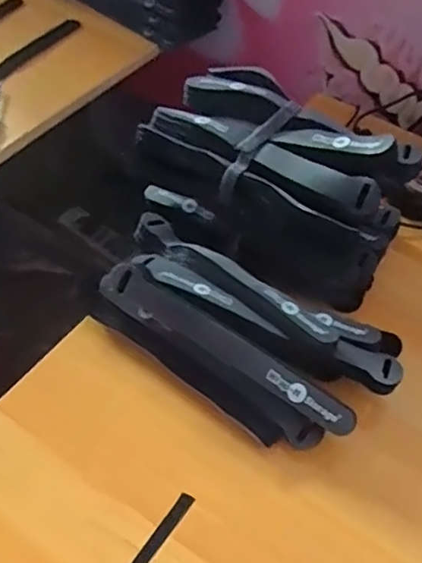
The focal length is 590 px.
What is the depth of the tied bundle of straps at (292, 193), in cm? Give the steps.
Endpoints: (137, 128), (386, 252)
Real size ≈ 23.5 cm
Size in the image = √((386 - 137)² + (252 - 128)²) = 278 px
Distance from the camera = focal length · real size / size in the image = 590 · 23.5 / 278 = 49.9 cm
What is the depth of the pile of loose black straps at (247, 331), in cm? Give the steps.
Endpoints: (104, 276), (355, 425)
Real size ≈ 22.3 cm
Size in the image = √((355 - 104)² + (425 - 276)²) = 292 px
Distance from the camera = focal length · real size / size in the image = 590 · 22.3 / 292 = 45.1 cm
